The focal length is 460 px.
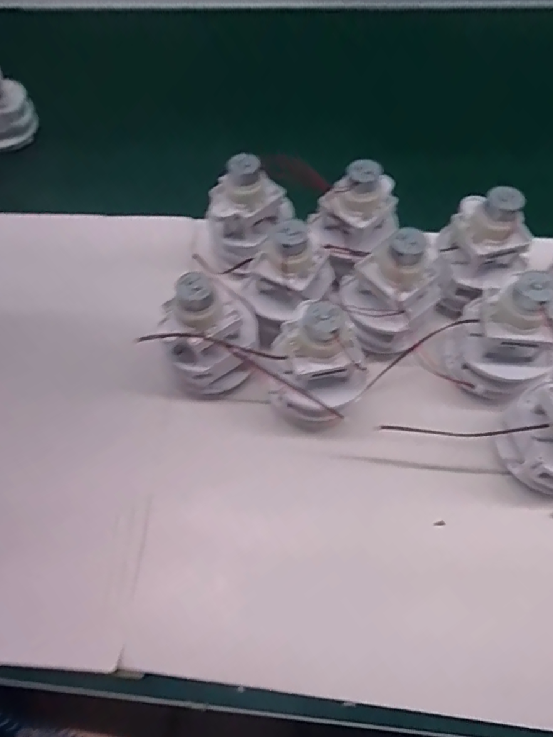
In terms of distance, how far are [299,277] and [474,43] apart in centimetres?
66.6

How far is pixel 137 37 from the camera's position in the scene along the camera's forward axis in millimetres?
691

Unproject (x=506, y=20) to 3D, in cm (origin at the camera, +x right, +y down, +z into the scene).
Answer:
(33.3, -49.6, 76.4)

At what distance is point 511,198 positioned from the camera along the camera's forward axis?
342 mm

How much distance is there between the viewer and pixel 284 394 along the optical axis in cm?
31.0

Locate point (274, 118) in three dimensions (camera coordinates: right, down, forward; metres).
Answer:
(-0.007, -0.426, 0.874)

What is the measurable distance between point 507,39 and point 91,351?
789mm

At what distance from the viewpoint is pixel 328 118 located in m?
0.853

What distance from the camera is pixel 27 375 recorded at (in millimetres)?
394

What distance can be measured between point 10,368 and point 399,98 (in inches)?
29.15

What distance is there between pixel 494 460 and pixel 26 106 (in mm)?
580

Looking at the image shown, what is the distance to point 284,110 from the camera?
0.857 metres

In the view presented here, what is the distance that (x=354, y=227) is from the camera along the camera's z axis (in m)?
0.372

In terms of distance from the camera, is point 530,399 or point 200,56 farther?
point 200,56

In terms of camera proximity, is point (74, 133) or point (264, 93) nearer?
point (74, 133)

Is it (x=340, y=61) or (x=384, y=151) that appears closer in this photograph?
(x=340, y=61)

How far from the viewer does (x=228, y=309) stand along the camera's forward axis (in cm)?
32.8

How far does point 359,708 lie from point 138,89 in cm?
85.0

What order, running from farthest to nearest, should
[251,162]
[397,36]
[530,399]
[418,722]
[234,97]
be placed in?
[234,97] → [397,36] → [251,162] → [530,399] → [418,722]

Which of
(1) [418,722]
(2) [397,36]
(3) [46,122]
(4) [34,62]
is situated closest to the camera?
(1) [418,722]

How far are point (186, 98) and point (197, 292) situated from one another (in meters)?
0.673

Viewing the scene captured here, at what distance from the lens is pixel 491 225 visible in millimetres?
350

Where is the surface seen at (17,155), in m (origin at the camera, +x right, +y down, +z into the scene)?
(-0.290, -0.231, 0.542)
